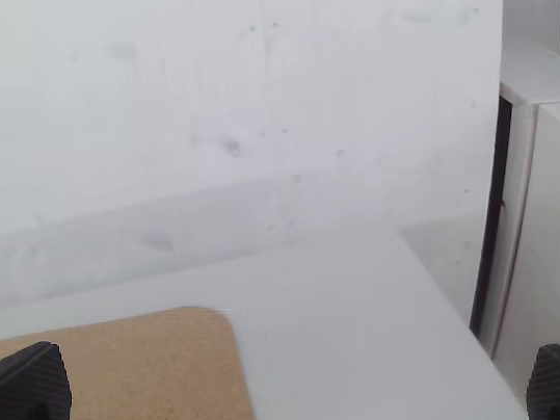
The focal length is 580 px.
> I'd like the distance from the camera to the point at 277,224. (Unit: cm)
Approx. 69.5 cm
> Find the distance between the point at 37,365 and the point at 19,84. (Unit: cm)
Approx. 49.9 cm
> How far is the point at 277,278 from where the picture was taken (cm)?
Approx. 51.0 cm
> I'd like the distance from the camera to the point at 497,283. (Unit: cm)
Approx. 99.9 cm
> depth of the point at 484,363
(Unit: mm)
Approx. 396 mm
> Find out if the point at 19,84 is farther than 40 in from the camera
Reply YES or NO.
NO
